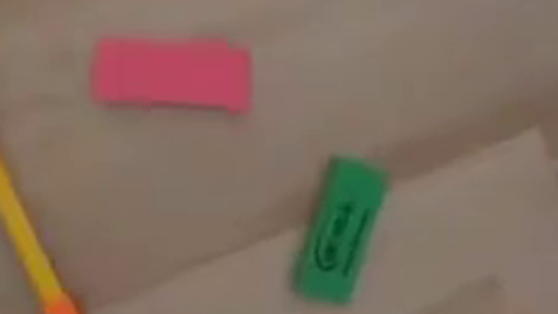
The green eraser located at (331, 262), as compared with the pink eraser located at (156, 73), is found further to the right in the image.
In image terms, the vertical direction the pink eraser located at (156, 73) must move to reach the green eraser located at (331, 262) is down.
